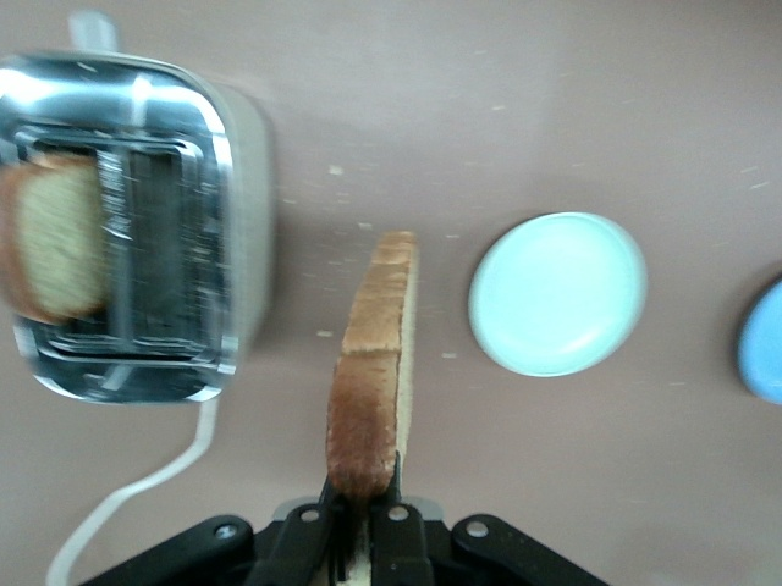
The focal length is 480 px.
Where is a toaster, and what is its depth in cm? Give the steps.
Position in the image: (177, 143)
Edges: (137, 57), (137, 402)
Apparent size = 402 - 57 = 345 px
Physical size ≈ 24.3 cm
Distance = focal length * physical size / apparent size = 480 * 24.3 / 345 = 33.8 cm
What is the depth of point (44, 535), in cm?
61.0
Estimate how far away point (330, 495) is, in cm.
13.0
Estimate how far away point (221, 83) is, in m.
0.461
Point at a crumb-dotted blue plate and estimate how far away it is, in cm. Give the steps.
Position in the image: (557, 292)
Edges: (557, 214), (557, 375)
Apparent size = 375 - 214 = 161 px
Physical size ≈ 19.8 cm
Distance = focal length * physical size / apparent size = 480 * 19.8 / 161 = 59.0 cm
